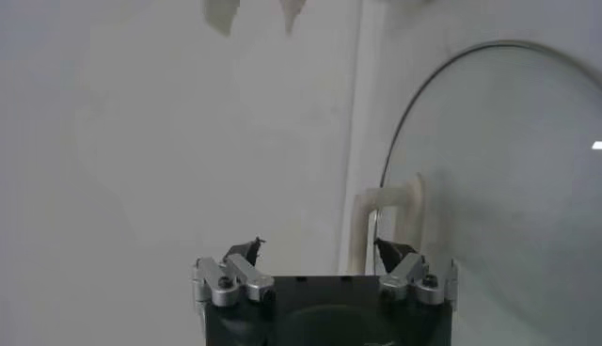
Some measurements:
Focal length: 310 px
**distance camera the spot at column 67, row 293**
0.452 m

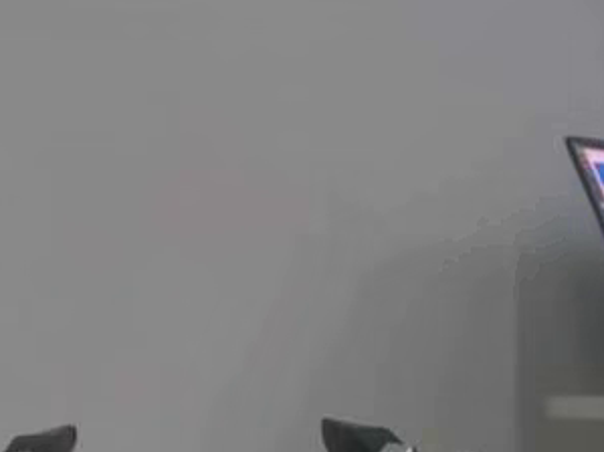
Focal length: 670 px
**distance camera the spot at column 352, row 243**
0.606 m

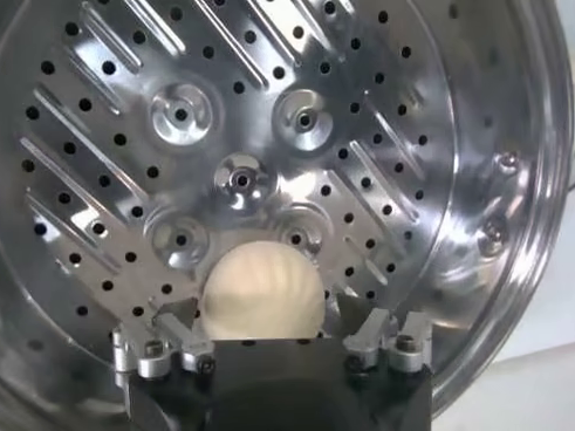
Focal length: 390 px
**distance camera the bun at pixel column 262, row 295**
0.230 m

